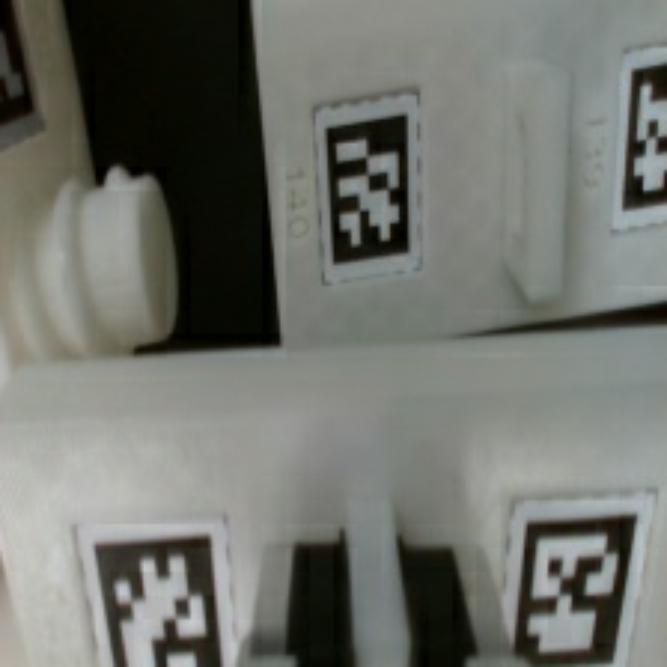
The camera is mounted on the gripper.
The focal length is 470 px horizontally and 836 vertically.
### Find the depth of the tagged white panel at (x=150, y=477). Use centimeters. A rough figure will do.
7 cm

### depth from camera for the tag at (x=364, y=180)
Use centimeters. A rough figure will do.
12 cm

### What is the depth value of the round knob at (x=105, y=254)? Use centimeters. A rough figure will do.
9 cm

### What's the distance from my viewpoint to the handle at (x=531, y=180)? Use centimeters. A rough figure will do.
10 cm

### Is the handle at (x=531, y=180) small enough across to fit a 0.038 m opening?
yes

